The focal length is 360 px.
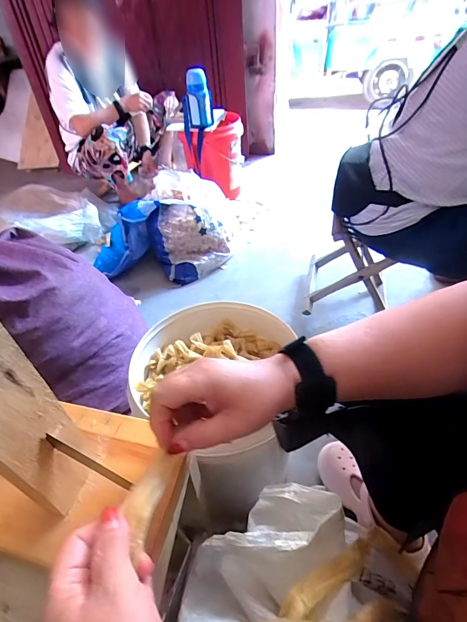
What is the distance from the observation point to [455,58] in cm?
67.9

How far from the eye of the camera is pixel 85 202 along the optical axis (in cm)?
153.5

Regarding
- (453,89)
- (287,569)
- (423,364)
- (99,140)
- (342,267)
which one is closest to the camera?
(423,364)

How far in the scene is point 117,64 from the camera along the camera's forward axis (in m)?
1.64

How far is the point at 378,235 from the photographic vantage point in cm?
82.7

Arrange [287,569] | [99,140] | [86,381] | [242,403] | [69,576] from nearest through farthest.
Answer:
1. [69,576]
2. [242,403]
3. [287,569]
4. [86,381]
5. [99,140]

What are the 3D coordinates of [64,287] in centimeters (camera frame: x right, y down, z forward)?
(-37.6, -5.3, 79.8)

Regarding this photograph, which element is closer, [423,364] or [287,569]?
[423,364]

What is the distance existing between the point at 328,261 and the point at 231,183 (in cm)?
84.8

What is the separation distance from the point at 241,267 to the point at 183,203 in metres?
0.33

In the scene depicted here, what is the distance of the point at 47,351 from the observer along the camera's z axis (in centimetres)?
78.0

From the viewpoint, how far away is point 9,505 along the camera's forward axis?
325mm

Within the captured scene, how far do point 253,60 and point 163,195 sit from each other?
115.8 centimetres

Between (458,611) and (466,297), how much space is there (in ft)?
0.77

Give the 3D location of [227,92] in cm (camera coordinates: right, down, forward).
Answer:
(-3.0, -120.3, 197.3)

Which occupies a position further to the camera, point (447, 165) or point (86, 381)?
point (86, 381)

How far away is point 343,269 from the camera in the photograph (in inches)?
46.87

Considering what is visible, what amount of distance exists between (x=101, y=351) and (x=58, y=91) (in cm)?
124.3

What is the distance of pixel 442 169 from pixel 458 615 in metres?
0.71

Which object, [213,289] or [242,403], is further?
[213,289]

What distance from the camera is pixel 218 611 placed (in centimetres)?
43.8

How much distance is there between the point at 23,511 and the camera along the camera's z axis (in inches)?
12.58

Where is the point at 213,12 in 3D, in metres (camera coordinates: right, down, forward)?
(-0.102, -1.506, 1.809)
